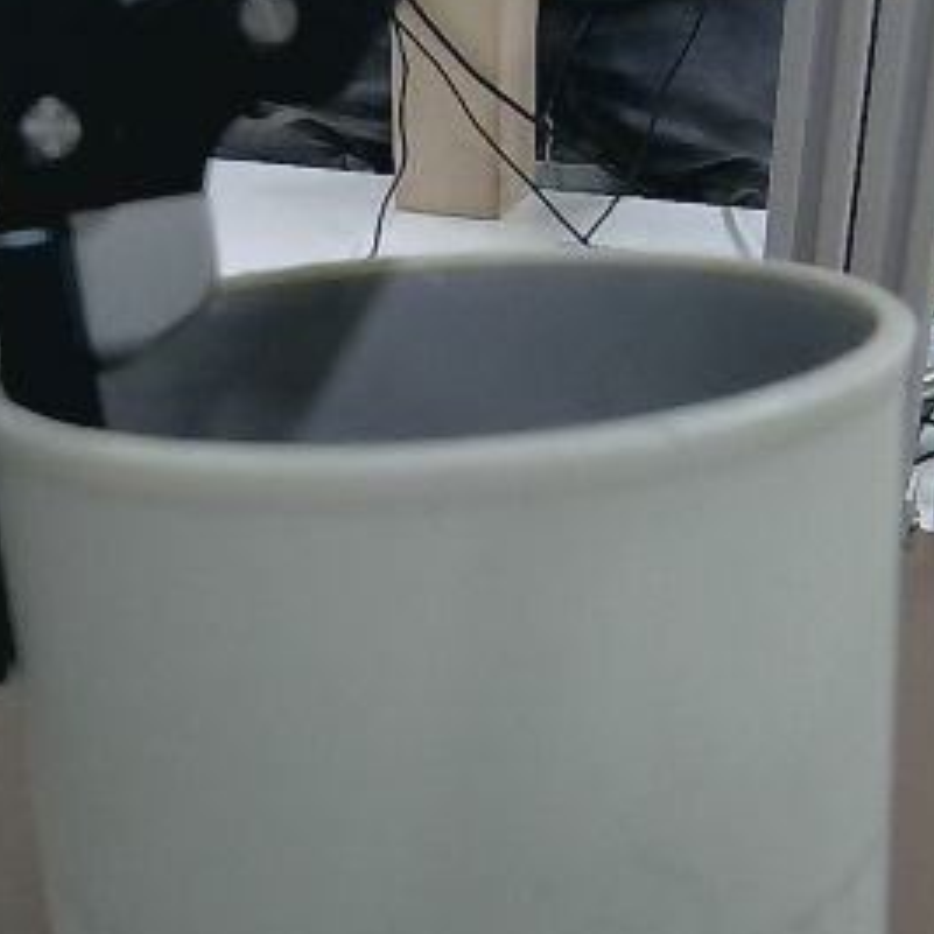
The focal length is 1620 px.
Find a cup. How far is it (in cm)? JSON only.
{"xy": [456, 592], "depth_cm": 12.5}
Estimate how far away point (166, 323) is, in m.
0.15
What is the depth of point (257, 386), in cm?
20.0
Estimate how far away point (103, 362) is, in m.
0.15
